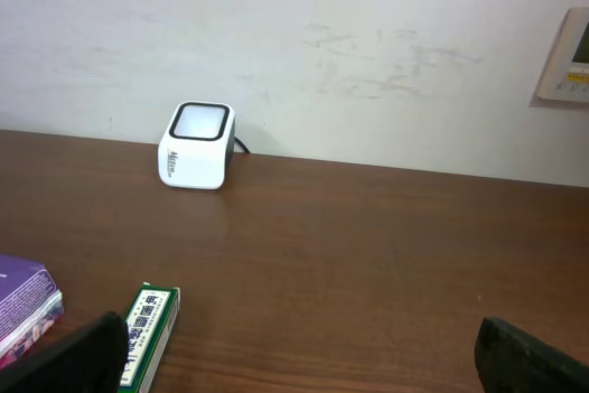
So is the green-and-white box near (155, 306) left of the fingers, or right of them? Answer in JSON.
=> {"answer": "left"}
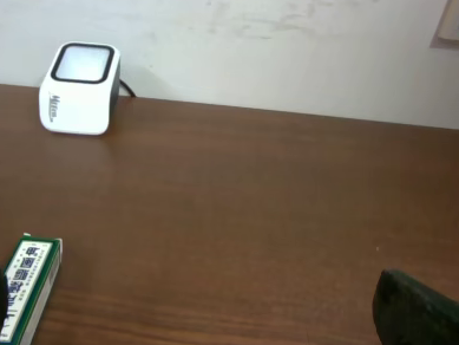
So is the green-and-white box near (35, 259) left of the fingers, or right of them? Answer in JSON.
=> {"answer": "left"}
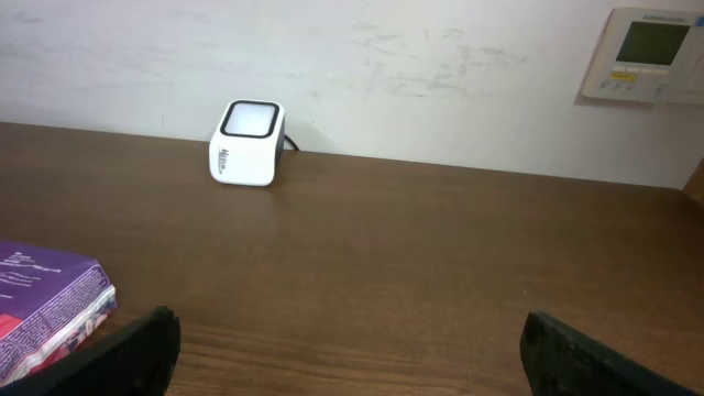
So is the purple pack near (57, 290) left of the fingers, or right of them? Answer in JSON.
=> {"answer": "left"}
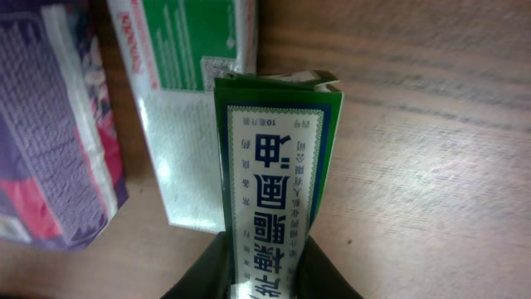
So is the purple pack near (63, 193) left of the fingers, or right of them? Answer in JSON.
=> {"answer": "left"}
